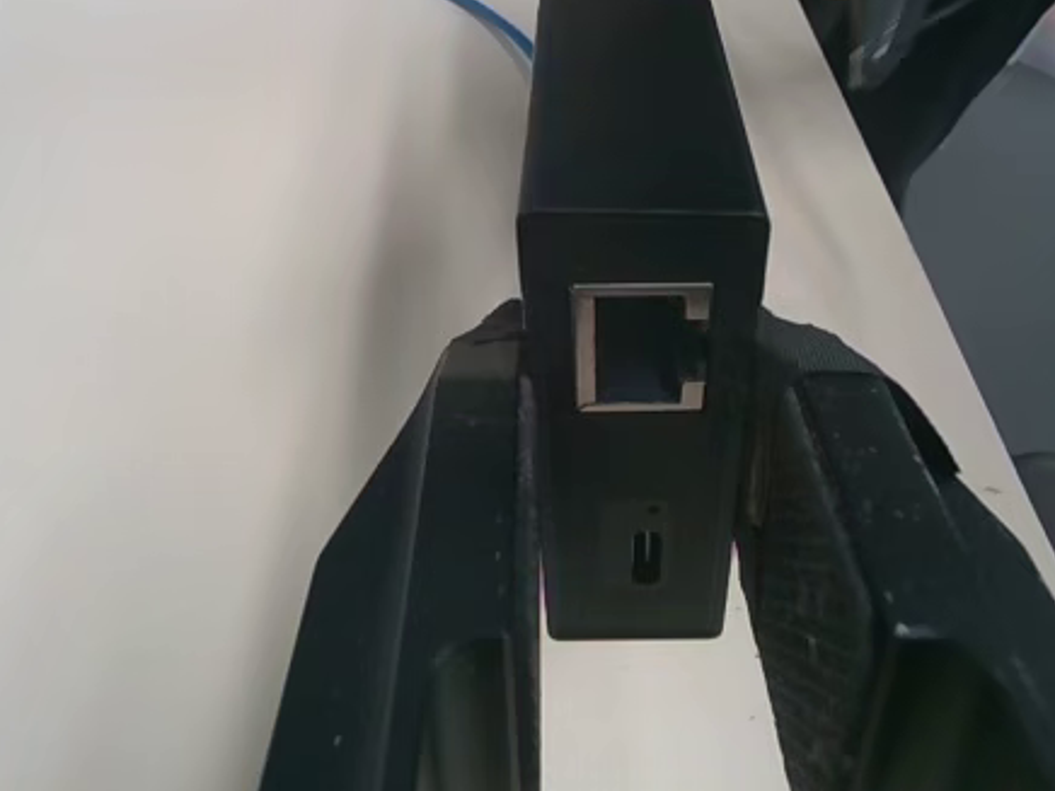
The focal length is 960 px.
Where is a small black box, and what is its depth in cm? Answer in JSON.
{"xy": [640, 192], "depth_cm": 8.0}
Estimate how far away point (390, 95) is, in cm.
33.8
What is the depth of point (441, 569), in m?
0.062
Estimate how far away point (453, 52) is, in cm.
37.3
